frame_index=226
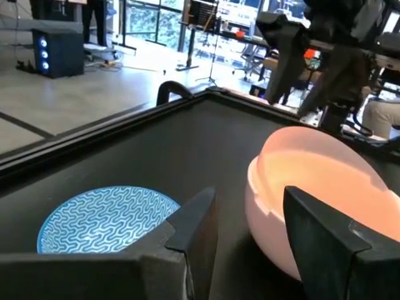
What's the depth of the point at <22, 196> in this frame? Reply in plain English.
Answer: Close to 0.33 metres.
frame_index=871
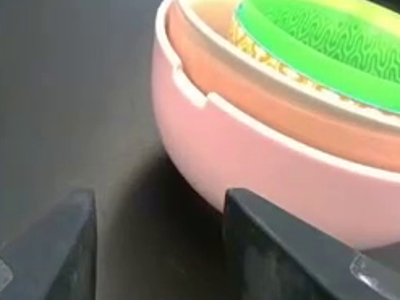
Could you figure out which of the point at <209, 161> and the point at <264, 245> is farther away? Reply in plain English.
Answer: The farther one is the point at <209, 161>.
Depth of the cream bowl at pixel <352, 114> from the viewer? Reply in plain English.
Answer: Maybe 0.20 metres.
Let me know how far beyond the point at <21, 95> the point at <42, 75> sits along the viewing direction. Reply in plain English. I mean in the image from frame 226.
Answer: The point at <42, 75> sits 0.62 metres further back.
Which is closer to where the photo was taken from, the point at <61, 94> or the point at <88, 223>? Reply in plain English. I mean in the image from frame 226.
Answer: The point at <88, 223> is nearer.
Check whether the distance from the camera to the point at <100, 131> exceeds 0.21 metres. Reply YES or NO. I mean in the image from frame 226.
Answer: YES
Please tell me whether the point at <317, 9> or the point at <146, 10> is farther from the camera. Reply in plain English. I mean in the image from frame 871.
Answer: The point at <146, 10> is further.
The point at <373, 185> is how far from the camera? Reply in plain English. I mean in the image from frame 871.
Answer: Its depth is about 0.21 metres.
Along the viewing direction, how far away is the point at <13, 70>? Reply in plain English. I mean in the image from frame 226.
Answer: It's about 3.19 metres away.
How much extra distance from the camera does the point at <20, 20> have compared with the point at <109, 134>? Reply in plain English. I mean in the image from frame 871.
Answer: Approximately 0.08 metres.
